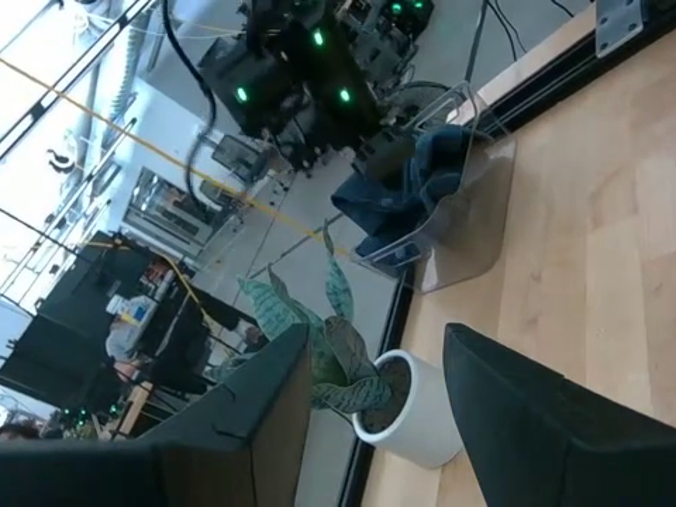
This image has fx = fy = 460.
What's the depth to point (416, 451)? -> ~41.4 cm.
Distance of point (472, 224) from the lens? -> ~51.0 cm.
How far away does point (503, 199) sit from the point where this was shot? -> ~55.8 cm.
